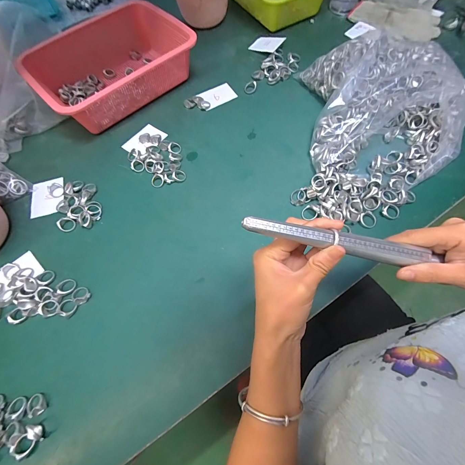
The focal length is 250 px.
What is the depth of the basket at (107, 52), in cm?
52.5
